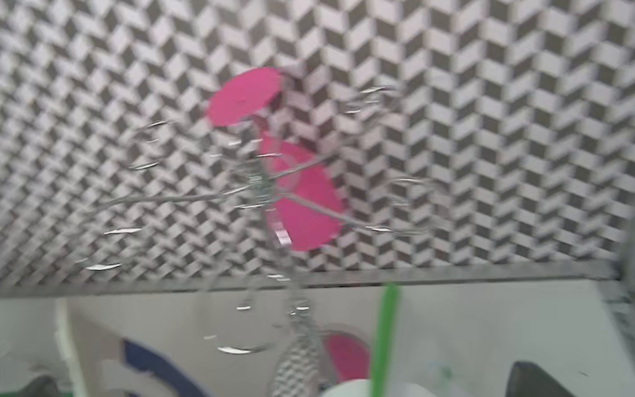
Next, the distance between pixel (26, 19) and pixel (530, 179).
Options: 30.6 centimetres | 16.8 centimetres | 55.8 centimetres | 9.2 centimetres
55.8 centimetres
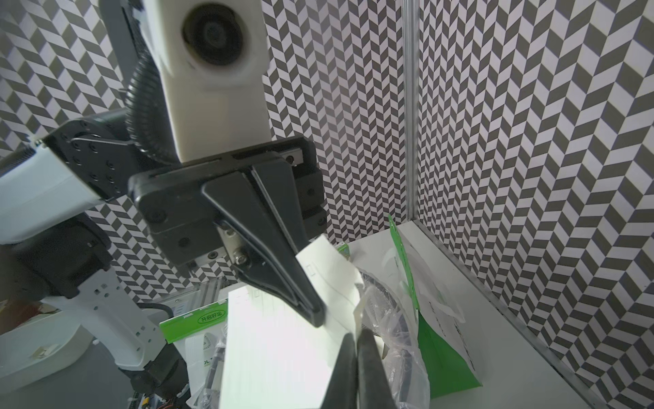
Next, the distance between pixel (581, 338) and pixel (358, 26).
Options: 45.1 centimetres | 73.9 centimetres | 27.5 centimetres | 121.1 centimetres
73.9 centimetres
